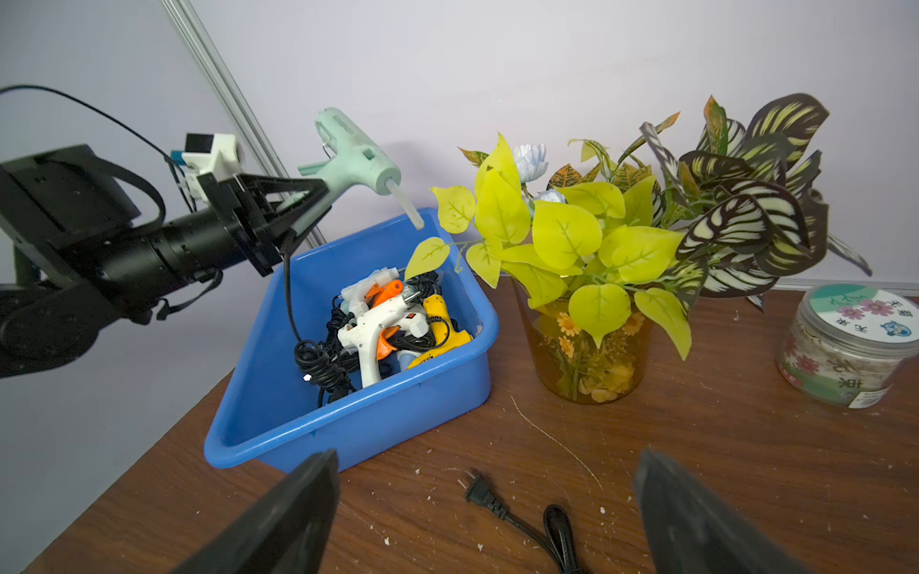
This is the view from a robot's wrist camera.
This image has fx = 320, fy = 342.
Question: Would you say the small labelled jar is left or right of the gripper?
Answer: right

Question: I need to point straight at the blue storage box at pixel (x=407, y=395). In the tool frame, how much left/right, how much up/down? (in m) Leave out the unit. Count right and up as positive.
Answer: (-0.079, -0.161)

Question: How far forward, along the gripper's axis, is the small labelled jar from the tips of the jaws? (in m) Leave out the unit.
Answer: 0.178

